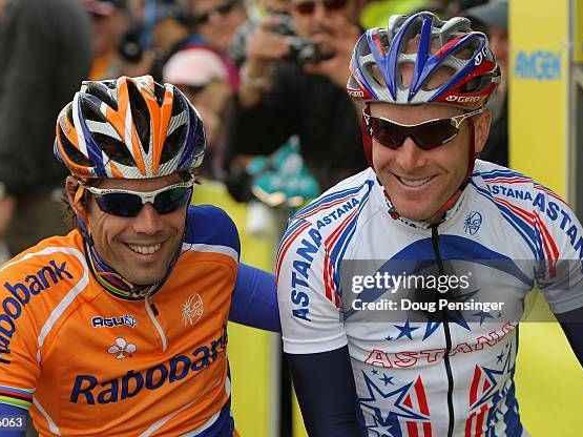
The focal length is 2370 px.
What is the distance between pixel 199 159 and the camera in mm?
7327

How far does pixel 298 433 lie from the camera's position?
10.7 m

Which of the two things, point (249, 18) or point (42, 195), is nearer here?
point (42, 195)

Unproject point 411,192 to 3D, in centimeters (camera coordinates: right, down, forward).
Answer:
(34, -7, 677)

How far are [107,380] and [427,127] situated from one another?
50.9 inches

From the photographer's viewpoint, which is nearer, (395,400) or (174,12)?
(395,400)

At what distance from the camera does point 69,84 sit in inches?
578

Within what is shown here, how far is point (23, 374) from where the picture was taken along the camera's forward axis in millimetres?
6653

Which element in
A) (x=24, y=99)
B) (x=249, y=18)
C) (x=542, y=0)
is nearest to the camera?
(x=542, y=0)

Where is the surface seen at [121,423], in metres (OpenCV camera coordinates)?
(-0.52, 0.63, 7.22)

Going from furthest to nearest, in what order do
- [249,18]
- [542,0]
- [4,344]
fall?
1. [249,18]
2. [542,0]
3. [4,344]

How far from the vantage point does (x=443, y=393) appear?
7018mm

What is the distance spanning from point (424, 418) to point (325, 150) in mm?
5648

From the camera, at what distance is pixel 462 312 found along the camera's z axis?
7.01 m

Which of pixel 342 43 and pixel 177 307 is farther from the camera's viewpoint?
pixel 342 43

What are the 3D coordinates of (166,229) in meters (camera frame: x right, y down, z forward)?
(-0.37, 0.03, 7.01)

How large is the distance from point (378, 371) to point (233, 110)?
7007 millimetres

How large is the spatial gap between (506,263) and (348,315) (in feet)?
1.63

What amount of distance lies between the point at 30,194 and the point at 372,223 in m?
7.64

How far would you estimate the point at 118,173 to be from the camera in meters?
6.93

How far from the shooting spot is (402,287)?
706cm

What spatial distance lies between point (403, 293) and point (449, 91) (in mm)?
717

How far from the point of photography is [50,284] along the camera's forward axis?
7.02 meters
